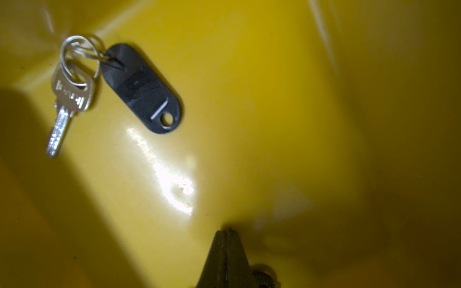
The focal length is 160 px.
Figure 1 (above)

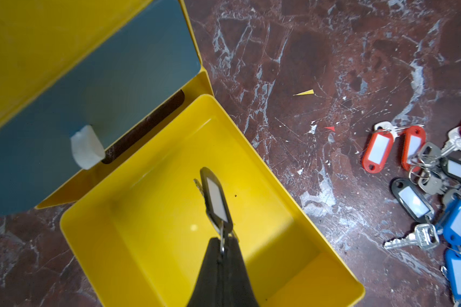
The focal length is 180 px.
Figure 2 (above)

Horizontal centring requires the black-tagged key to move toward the left.
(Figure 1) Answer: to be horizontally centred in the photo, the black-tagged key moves right.
